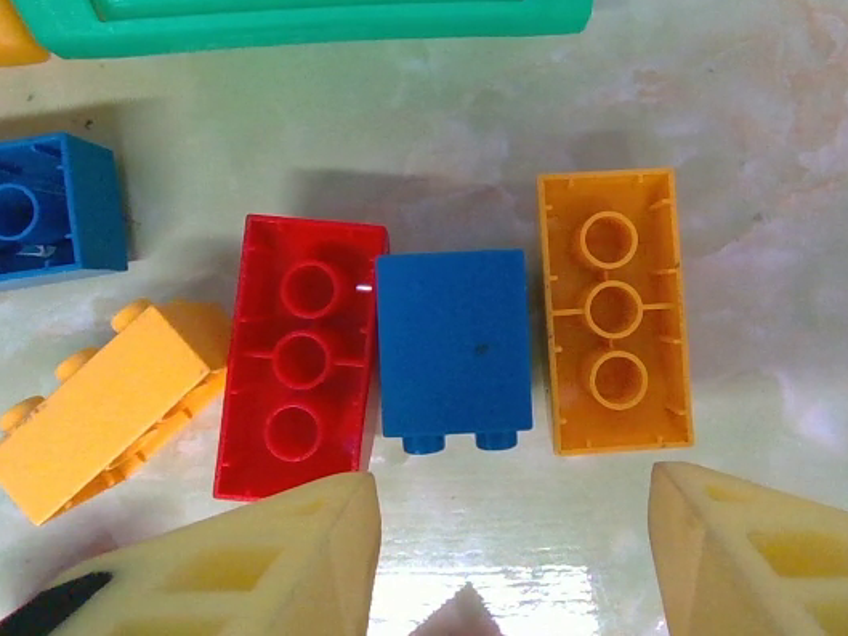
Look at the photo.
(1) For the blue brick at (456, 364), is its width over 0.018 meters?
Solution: yes
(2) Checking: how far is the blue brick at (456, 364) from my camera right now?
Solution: around 0.132 meters
